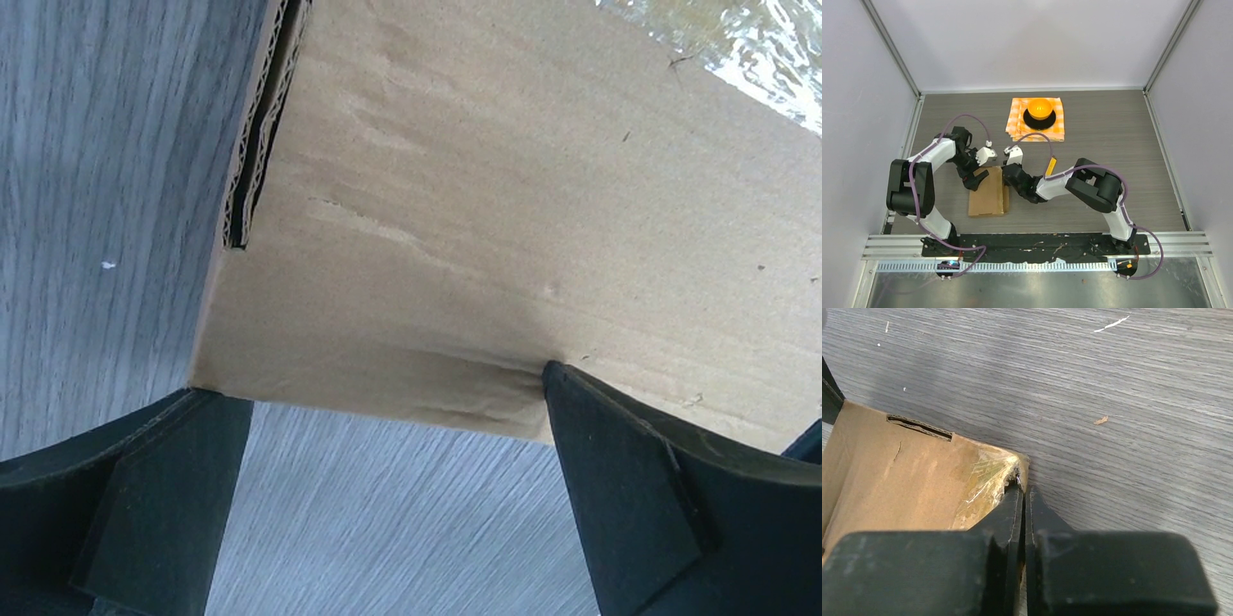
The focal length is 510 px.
What's the approach-axis offset to the box at pixel (514, 205) from the fingertips (cm)?
1.1
Do we move right or left to line up with the box at pixel (514, 205)?
right
